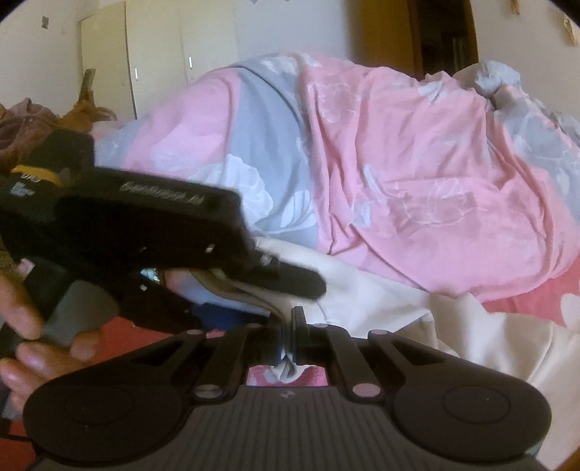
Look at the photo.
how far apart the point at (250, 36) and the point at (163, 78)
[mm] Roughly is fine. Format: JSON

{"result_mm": 640}

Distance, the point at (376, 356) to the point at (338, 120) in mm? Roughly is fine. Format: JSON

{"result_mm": 340}

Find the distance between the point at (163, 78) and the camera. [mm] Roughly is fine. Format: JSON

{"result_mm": 1211}

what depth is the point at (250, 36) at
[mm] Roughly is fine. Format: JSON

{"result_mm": 1362}

